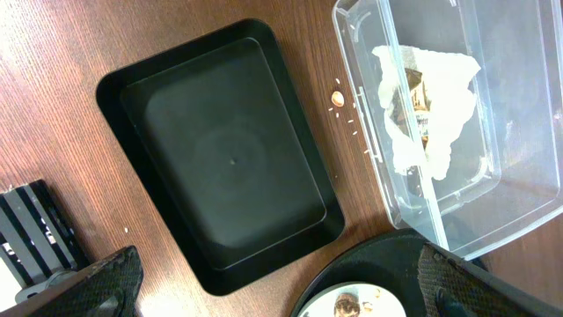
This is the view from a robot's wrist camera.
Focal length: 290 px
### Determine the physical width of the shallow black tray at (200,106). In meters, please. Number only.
0.199

